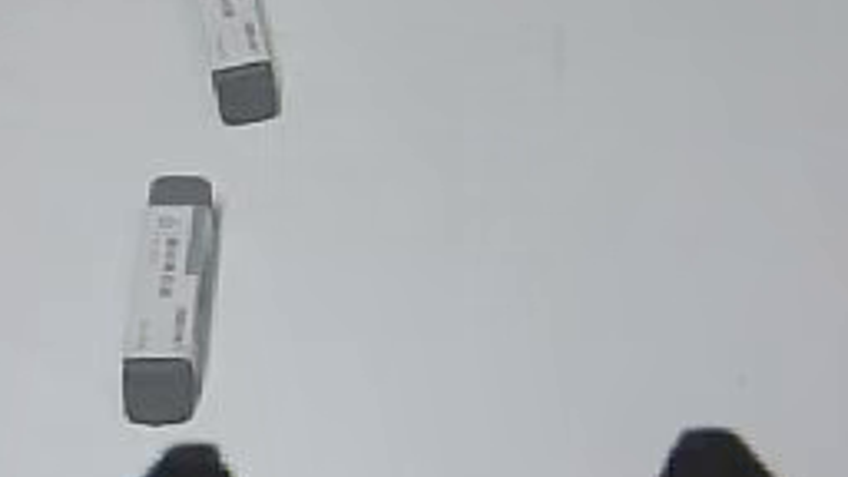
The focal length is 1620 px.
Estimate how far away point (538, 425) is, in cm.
36.0
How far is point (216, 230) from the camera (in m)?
0.393
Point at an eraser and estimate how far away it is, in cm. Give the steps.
Pixel: (180, 236)
Edges: (132, 297), (211, 306)
Apparent size = √((211 - 132)² + (306 - 297)²) = 80 px
Actual size ≈ 1.8 cm
Depth = focal length · actual size / apparent size = 1620 · 1.8 / 80 = 36.5 cm
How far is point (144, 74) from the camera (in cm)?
42.1
